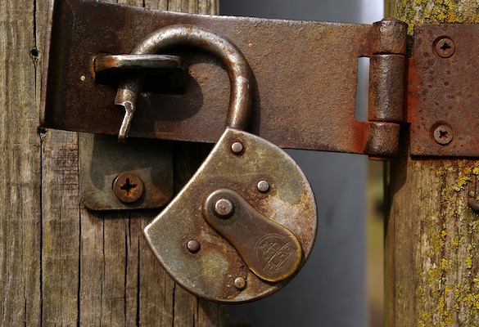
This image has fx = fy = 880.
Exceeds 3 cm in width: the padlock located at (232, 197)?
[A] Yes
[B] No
A
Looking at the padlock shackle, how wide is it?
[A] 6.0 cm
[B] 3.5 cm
B
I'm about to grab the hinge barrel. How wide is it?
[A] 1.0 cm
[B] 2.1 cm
A
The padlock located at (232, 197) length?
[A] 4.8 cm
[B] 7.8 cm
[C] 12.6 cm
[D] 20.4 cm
B
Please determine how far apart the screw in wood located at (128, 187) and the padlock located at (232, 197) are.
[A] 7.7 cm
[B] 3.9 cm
B
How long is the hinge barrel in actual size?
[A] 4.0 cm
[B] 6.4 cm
A
